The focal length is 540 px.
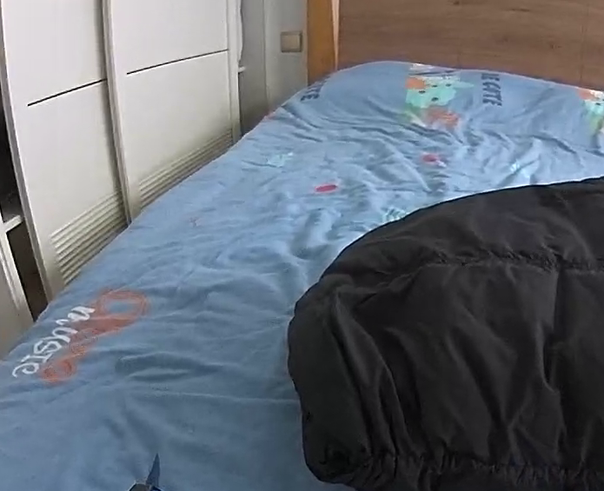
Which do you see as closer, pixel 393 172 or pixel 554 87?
pixel 393 172

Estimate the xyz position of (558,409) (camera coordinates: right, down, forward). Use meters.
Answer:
(0.161, 0.101, 0.296)

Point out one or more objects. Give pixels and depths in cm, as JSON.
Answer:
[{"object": "black padded jacket", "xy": [577, 353], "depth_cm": 30.7}, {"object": "bedspread", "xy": [221, 353], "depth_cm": 55.4}]

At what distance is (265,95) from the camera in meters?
2.15

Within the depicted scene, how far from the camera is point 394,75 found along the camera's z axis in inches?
65.72

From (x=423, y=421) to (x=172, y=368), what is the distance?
12.21 inches

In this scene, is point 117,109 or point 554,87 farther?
point 554,87

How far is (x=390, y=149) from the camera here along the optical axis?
3.902 feet

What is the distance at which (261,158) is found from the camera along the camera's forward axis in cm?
120.9

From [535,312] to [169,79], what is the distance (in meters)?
1.41

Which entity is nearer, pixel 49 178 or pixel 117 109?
pixel 49 178

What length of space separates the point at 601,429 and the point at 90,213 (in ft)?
4.10

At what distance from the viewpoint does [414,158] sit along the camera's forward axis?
3.724ft

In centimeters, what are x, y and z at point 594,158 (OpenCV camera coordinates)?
(69.9, -23.8, 115.8)

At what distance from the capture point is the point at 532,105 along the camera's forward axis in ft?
4.86

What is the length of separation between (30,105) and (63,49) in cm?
16.1

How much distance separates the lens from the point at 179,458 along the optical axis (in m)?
0.43

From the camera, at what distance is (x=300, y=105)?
1598 millimetres
